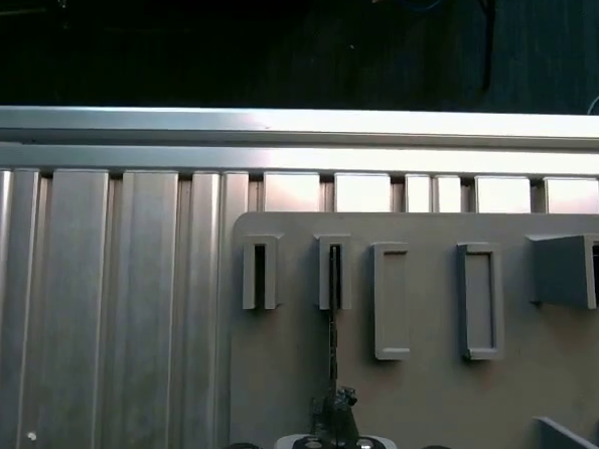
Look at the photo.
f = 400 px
> the depth at the spot at pixel (51, 127), in centimeters? Tell me briefly.
21.8 cm or so.
> Is the spot at pixel (122, 28) further away from the camera than the spot at pixel (377, 131)? Write 1 for yes and 0 for no.
1
> In terms of distance to the camera, which is greater: the spot at pixel (141, 198) or the spot at pixel (91, 43)? Tell me briefly.
Looks like the spot at pixel (91, 43).
> Estimate the real-world distance between the grey holder plate at (428, 399) and the spot at pixel (141, 198). (Unit: centimeters) Tell me briefly.
About 18.8 cm apart.
> Where along the depth axis is the spot at pixel (120, 142), counting from the camera, in centimeters? Tell me briefly.
That's 22.2 cm.
> From the camera, how far is the grey holder plate at (428, 399), in centimeters? Tell me briefly.
20.7 cm.
> How much is the distance from the spot at pixel (122, 28) to the spot at pixel (120, 142), in centimeters? Tell me briefly.
Somewhere around 98.2 cm.
> Estimate the distance between the camera and the spot at pixel (375, 207). (Unit: centimeters) Tell me briefly.
It's 22.1 cm away.
